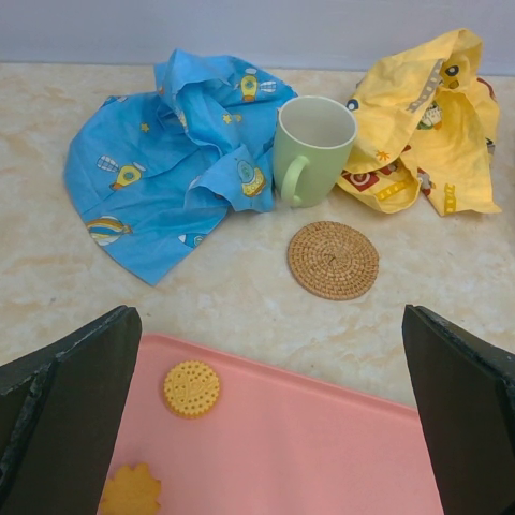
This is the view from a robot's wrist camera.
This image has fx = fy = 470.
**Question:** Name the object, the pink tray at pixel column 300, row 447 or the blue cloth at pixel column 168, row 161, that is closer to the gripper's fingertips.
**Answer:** The pink tray

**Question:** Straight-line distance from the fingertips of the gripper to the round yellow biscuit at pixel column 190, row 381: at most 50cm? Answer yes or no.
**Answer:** Yes

